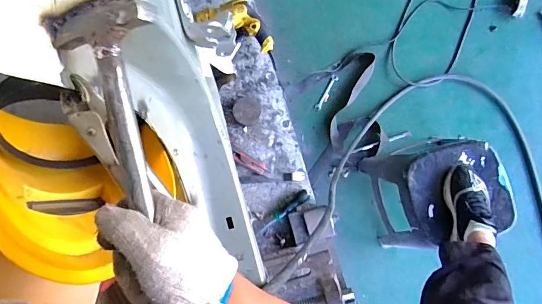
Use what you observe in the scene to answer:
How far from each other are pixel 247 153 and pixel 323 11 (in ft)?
2.981

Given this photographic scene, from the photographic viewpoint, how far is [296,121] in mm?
1661

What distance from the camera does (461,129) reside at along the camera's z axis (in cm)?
151.2

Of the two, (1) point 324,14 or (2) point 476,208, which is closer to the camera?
(2) point 476,208

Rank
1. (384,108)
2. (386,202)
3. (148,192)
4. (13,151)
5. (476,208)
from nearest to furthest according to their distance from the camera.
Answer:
(148,192), (13,151), (476,208), (386,202), (384,108)

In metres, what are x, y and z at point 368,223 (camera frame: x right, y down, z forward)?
(0.396, 0.290, 1.572)

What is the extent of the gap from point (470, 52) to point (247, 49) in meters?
1.064

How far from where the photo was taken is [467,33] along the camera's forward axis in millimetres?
1654

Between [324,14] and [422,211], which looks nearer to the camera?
[422,211]

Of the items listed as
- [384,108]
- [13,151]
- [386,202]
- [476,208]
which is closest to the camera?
[13,151]

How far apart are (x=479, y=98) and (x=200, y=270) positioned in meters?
1.633

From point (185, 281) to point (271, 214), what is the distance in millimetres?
799

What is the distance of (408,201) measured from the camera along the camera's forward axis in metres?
1.152

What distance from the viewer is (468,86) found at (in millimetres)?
1635

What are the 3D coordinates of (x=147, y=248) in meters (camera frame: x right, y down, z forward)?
(-0.095, 0.075, 0.297)

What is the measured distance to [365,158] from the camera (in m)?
1.593

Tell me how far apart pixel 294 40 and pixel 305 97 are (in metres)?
0.279

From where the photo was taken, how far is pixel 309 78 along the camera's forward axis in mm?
1641

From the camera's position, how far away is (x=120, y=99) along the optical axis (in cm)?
31.9

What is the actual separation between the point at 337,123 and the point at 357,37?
0.392 m

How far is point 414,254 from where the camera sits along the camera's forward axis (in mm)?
1544

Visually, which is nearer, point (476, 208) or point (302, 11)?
point (476, 208)

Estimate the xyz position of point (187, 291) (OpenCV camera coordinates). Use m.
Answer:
(-0.065, 0.108, 0.298)
